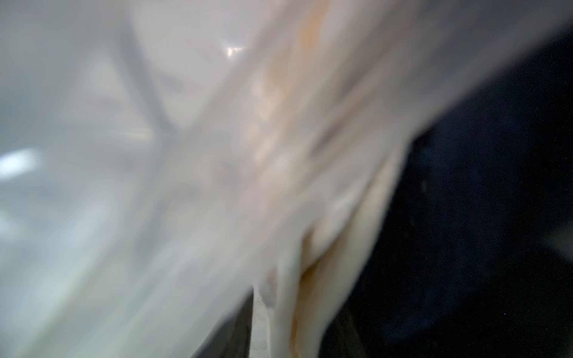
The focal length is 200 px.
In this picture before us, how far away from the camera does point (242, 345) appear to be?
72mm

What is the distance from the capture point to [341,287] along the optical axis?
85mm

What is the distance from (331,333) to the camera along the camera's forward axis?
0.07 metres

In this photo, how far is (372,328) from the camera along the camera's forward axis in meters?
0.10

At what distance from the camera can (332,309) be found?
0.261 ft

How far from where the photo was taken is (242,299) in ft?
0.27

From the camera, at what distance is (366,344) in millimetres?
61
